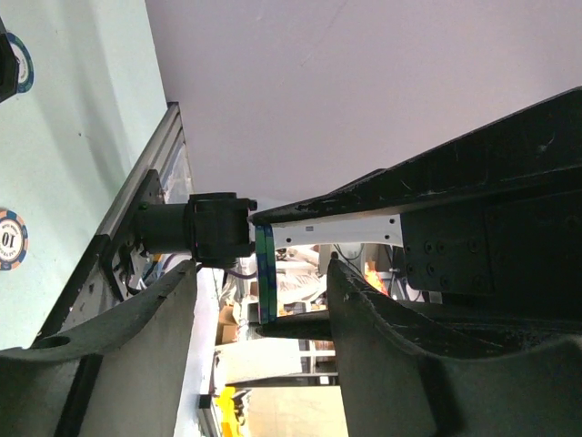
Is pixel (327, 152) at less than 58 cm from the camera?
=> Nope.
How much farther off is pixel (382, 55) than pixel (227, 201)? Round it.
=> 22 cm.
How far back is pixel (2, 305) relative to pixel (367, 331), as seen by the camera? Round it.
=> 15 cm.
